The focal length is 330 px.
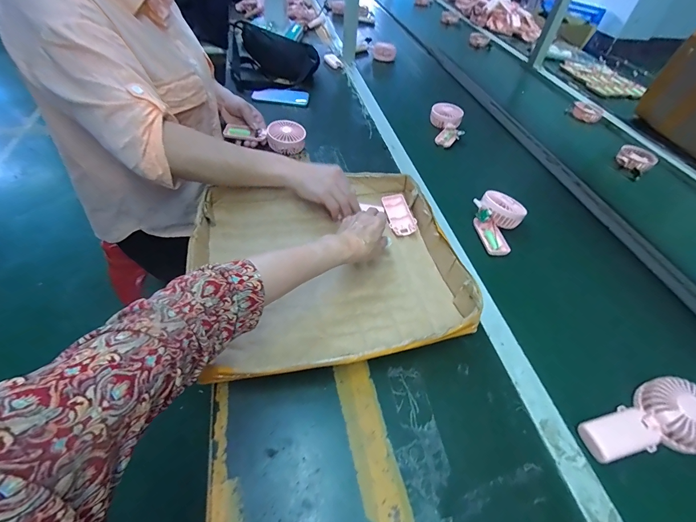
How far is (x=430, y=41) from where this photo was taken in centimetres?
185.8

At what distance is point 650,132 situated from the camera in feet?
3.65

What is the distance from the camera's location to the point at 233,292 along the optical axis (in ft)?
1.09

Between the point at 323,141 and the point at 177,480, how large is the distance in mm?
834

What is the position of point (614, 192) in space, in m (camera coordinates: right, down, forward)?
(0.750, -0.193, 0.920)

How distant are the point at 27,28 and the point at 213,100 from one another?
1.012 feet

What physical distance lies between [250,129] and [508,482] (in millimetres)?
827

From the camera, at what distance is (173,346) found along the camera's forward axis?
10.36 inches

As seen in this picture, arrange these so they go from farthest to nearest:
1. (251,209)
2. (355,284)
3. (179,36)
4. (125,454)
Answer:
1. (179,36)
2. (251,209)
3. (355,284)
4. (125,454)

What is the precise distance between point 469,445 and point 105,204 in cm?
86.7

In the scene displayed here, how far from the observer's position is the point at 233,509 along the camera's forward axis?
1.145ft

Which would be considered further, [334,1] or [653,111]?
[334,1]

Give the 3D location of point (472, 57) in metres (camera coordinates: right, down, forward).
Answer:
(0.613, -1.001, 1.622)

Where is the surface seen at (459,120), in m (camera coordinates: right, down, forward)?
(0.323, -0.408, 0.958)

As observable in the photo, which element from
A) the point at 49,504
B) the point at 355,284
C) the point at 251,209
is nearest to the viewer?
the point at 49,504

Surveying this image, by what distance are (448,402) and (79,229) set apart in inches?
76.22

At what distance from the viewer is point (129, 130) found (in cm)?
49.4

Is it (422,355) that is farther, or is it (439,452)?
(422,355)

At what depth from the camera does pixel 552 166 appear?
857 millimetres

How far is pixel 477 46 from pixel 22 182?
2.70m

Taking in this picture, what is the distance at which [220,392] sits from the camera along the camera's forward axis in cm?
42.4

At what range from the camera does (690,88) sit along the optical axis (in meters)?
0.98

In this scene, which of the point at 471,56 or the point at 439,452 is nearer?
the point at 439,452
